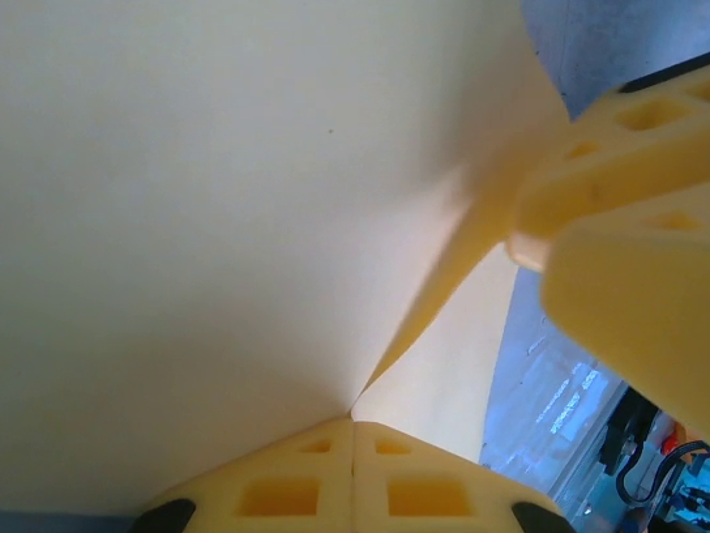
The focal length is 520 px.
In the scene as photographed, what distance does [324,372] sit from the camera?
84mm

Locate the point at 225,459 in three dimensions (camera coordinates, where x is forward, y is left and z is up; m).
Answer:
(0.074, 0.019, -0.028)

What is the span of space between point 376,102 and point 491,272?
0.196 feet

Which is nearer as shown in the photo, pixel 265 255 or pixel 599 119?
pixel 265 255

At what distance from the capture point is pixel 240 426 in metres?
0.074

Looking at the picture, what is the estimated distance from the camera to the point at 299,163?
0.210ft

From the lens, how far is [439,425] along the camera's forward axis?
0.412 feet

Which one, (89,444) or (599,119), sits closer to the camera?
(89,444)

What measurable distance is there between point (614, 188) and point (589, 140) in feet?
0.039

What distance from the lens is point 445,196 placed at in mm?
92

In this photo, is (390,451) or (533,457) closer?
(390,451)

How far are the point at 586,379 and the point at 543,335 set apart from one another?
8.8cm

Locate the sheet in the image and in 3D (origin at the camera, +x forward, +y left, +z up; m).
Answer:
(200, 177), at (0.055, 0.017, 0.010)

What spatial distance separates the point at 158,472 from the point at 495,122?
8.0 cm

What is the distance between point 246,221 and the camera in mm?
62

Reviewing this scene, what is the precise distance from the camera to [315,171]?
66 mm

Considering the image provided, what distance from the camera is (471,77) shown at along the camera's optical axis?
84 mm

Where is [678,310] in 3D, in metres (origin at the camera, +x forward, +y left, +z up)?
(0.051, -0.032, -0.004)
